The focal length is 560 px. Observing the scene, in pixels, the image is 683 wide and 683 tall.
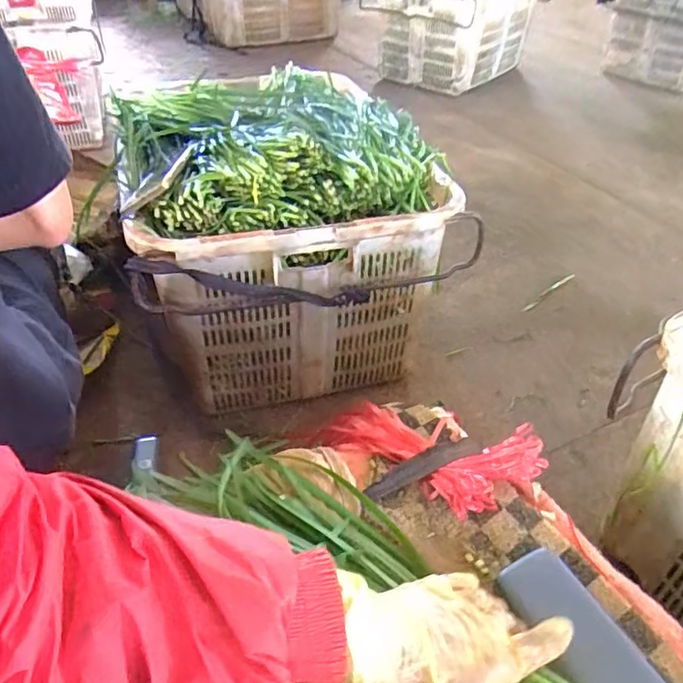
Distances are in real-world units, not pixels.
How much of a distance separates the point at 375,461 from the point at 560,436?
501 mm

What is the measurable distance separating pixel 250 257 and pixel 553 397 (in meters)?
0.598

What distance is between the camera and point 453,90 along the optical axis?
219.8cm

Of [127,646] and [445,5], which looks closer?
[127,646]

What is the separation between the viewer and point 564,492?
2.848 ft

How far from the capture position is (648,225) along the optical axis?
1.448 meters

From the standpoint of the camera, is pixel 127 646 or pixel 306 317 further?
pixel 306 317

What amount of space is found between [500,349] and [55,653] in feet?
3.170

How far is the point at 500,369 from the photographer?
3.452ft

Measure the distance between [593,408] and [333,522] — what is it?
0.679 meters

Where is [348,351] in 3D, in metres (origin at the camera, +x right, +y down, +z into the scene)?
(0.012, 0.016, 0.921)

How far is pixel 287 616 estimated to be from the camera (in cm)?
27.5

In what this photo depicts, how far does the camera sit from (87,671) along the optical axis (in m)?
0.249

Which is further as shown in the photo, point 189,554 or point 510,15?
point 510,15

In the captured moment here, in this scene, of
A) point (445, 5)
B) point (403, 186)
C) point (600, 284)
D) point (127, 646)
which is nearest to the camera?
point (127, 646)

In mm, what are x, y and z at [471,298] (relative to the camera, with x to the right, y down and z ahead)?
(285, -95, 1234)

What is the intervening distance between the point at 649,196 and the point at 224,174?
1350mm

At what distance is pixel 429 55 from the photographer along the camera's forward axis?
6.902 ft

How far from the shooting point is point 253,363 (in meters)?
0.888

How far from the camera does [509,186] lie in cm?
159.5

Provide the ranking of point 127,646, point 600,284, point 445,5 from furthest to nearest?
point 445,5, point 600,284, point 127,646

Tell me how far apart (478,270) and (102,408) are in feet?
2.822

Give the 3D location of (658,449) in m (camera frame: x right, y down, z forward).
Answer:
(0.334, 0.114, 0.591)
